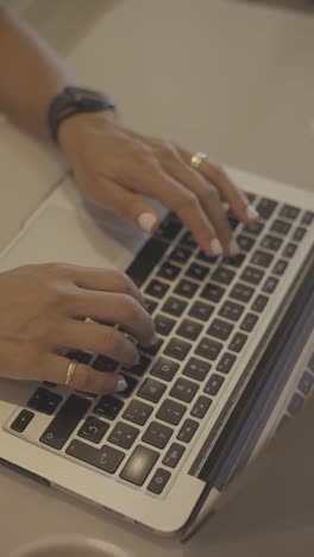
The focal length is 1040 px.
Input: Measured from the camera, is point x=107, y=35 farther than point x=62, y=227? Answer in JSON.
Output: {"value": true}
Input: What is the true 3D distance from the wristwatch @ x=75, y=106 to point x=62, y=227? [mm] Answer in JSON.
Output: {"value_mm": 122}
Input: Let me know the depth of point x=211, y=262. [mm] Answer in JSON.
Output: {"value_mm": 792}
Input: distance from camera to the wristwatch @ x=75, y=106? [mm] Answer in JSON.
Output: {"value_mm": 874}
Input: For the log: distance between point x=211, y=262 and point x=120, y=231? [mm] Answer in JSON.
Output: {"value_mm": 76}
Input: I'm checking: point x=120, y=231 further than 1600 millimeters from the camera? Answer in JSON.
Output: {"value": false}
